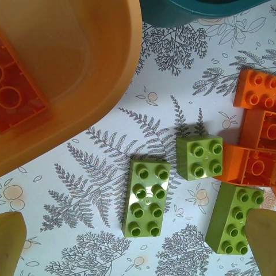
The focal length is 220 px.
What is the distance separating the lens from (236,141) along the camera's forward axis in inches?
8.08

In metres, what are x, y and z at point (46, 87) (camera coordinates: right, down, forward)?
(-0.062, -0.034, 0.149)

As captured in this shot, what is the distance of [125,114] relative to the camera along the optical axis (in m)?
0.172

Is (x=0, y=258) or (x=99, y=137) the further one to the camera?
(x=99, y=137)

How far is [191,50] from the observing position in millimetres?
179

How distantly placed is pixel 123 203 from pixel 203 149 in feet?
0.255

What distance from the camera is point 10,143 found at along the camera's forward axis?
0.411ft

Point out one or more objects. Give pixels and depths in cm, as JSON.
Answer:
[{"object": "orange dish", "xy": [79, 69], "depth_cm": 15.3}]

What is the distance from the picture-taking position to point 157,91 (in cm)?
17.6

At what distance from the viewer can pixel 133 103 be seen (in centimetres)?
17.3

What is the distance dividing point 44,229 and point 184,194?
11.9 cm

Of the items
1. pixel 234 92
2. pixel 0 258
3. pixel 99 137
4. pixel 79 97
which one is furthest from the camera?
pixel 234 92

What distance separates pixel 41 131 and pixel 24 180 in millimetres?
61

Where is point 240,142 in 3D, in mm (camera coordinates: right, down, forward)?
(91, 4, 202)

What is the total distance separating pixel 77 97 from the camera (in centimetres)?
14.8

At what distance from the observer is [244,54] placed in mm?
193

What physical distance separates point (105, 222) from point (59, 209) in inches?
1.53

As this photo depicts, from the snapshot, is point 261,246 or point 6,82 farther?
point 6,82
